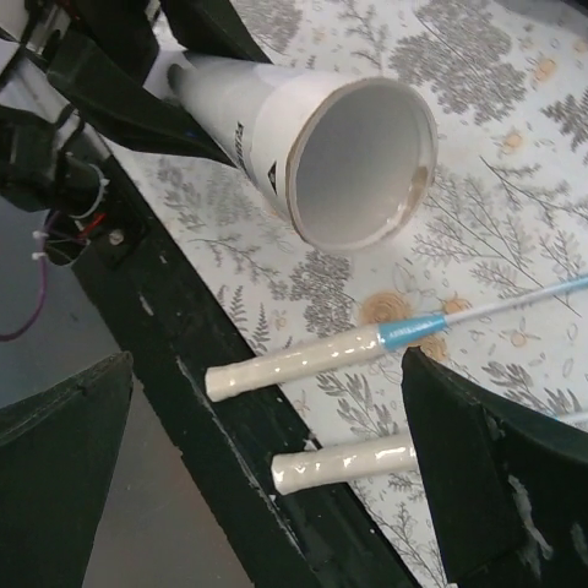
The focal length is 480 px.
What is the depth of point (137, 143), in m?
0.263
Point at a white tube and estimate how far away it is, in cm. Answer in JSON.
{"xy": [357, 346], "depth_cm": 36.8}
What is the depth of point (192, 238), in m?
0.489
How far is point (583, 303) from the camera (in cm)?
32.2
